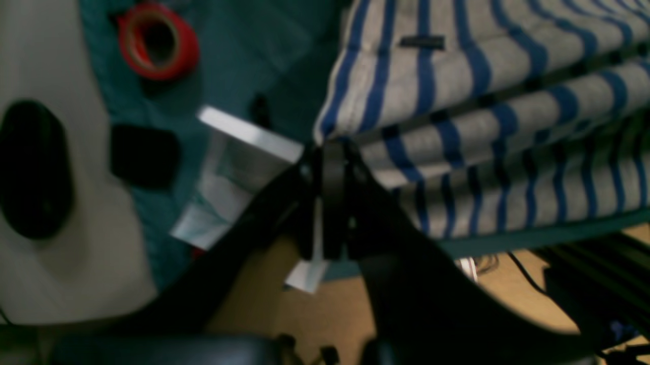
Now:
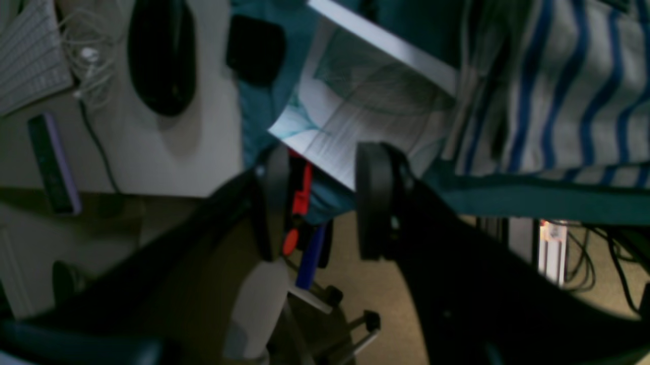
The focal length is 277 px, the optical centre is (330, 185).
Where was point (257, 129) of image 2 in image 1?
[160, 233]
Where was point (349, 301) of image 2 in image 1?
[303, 343]
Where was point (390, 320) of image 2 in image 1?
[347, 349]
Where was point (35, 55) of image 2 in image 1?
out of view
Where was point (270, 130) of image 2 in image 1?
[174, 231]
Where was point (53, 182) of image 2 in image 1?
out of view
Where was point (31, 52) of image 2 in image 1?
out of view
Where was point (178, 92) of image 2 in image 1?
[53, 210]
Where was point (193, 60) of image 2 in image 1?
[68, 170]
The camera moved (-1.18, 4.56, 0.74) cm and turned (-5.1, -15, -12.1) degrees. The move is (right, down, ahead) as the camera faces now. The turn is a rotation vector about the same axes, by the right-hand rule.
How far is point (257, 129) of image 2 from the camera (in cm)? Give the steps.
Match in image 1: (160, 233)
Lens distortion: small
With the camera's turn undone = (160, 233) rotated by (5.1, 15, 12.1) degrees = (245, 179)
Parallax in y = 179 - 129 = 50 px
Pixels from centre = 179 - 185 = -6 px
Depth = (focal length · move down - pixels from centre · move ahead) / parallax = (277 · 4.56 - (-6) · 0.74) / 50 = (1263.12 - (-4.44)) / 50 = 1267.56 / 50 = 25.4 cm
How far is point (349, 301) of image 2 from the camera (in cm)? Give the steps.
Match in image 1: (303, 343)
Lens distortion: small
With the camera's turn undone = (303, 343) rotated by (5.1, 15, 12.1) degrees = (346, 310)
Parallax in y = 310 - 301 = 9 px, too small to triangulate
Depth by eye ≈ 115.7 cm
